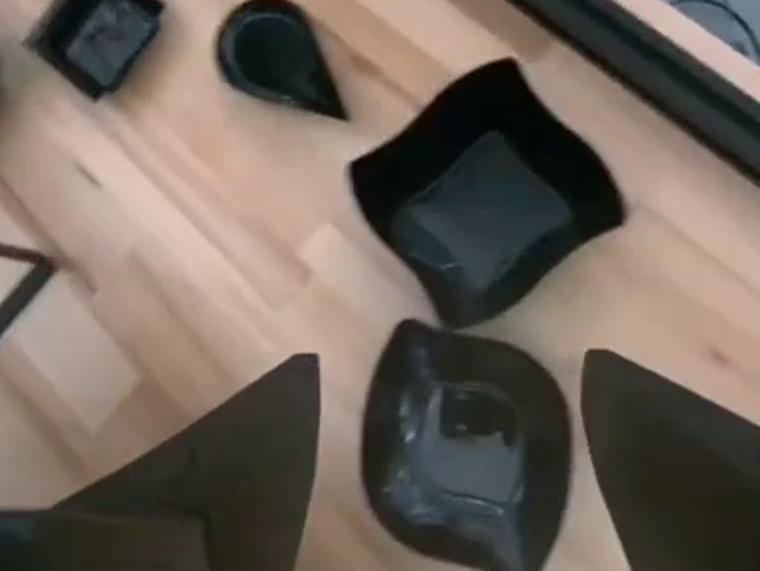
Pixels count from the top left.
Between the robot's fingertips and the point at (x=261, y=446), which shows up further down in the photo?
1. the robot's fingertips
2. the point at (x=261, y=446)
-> 2.
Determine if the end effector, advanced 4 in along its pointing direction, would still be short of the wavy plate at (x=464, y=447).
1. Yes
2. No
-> 1.
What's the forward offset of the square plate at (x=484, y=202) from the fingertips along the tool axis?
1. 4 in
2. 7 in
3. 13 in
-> 2.
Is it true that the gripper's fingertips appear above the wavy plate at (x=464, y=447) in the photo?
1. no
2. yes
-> 2.
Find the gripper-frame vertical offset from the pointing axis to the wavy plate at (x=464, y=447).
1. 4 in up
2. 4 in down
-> 2.
